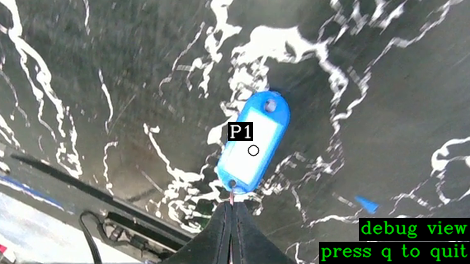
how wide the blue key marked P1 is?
My estimate is 2.1 cm.
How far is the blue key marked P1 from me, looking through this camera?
I'd say 14.1 cm.
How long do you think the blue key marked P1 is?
Around 5.0 cm, longest side.
